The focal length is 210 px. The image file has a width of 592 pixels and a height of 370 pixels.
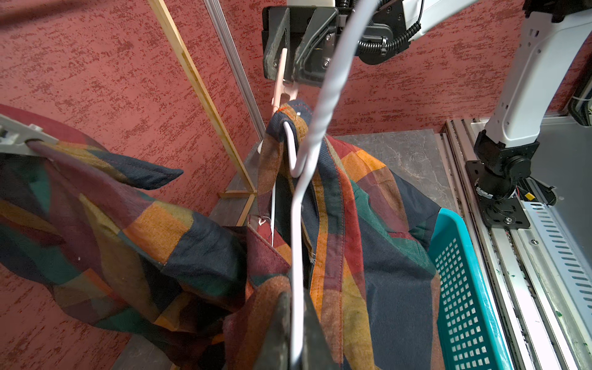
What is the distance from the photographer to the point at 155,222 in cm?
14.7

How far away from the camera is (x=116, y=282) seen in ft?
0.614

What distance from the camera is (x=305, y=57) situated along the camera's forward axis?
19.7 centimetres

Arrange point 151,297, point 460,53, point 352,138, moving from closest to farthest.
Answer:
point 151,297
point 460,53
point 352,138

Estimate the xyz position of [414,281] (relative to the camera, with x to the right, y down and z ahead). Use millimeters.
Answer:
(129, 98, 221)

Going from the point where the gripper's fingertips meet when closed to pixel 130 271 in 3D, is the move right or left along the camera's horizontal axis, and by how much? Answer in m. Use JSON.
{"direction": "left", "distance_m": 0.144}

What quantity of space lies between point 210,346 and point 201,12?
2.788ft

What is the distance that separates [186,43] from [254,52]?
238mm

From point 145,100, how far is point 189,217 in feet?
1.623

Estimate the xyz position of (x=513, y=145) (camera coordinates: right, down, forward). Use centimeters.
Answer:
(39.6, -6.4, 37.3)

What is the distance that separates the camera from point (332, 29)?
20.5 cm

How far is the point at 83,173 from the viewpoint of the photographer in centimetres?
13.9

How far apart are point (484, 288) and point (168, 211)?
0.398 m

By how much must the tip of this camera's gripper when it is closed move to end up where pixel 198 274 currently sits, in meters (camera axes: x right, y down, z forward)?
(-0.083, 0.024, 0.086)

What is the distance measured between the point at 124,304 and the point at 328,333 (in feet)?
1.279

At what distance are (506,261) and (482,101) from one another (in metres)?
0.496

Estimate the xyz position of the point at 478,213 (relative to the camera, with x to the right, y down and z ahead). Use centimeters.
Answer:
(42.0, 6.4, 47.2)

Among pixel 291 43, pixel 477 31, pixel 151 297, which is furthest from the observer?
pixel 477 31

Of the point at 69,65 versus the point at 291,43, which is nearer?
the point at 291,43

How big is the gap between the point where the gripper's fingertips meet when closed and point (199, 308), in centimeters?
27.4

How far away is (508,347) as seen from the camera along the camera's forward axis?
1.075 feet

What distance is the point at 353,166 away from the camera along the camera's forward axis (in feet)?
0.894

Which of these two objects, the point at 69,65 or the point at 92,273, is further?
the point at 69,65

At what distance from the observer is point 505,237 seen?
0.421 metres

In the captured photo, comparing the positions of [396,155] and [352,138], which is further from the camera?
[352,138]

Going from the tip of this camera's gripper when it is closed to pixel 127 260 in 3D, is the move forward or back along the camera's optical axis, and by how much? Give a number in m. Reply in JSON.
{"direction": "forward", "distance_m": 0.079}

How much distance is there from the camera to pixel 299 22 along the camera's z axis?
199 mm
